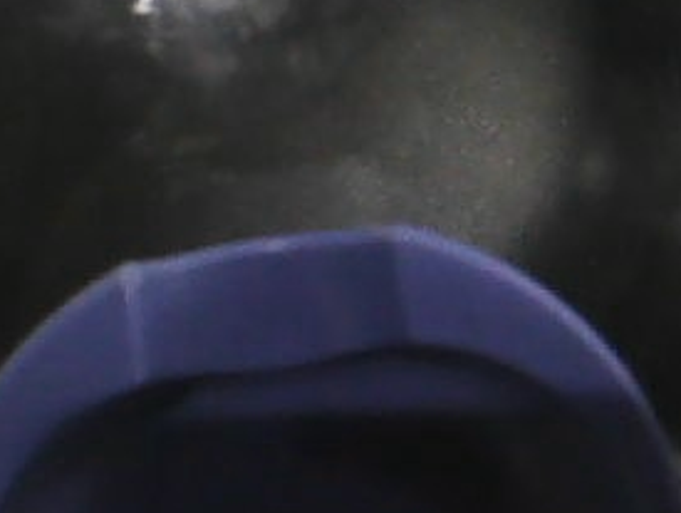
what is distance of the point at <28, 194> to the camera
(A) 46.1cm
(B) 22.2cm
B
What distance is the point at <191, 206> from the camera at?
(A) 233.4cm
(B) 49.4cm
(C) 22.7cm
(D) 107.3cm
C
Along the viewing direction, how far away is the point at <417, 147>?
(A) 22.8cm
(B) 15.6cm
A
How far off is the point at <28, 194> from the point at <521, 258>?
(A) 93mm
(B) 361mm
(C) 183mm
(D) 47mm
A
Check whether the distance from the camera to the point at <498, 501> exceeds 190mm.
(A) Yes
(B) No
B
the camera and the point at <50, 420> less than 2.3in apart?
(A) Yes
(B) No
B
